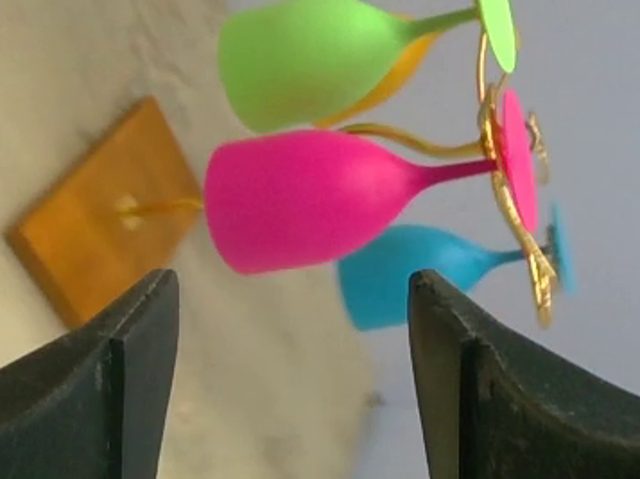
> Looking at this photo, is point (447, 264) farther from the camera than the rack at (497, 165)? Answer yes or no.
Yes
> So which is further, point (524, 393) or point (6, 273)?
That's point (6, 273).
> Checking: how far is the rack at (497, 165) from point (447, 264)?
194mm or so.
